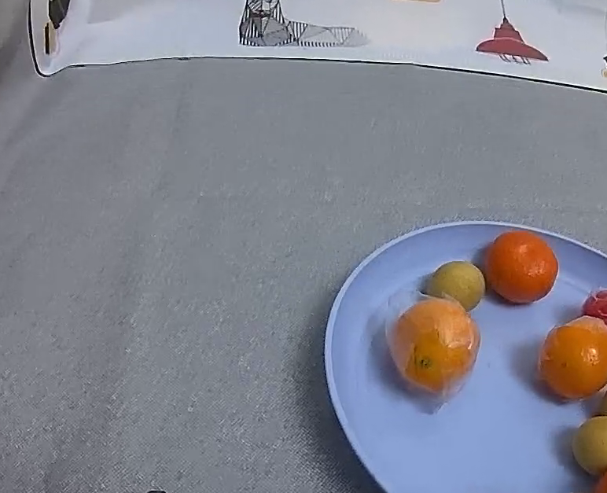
Depth-wise, the spot at column 454, row 168 or the spot at column 508, row 384: which comes first?
The spot at column 508, row 384

Distance of the spot at column 77, row 348 from the lens?
About 26.1 centimetres

Distance between the spot at column 489, row 113 and the spot at column 508, row 384 please
About 28.1 centimetres

Depth ordering question: the spot at column 324, row 404 in front of the spot at column 570, row 92 relative to the camera? (Y/N)
Y

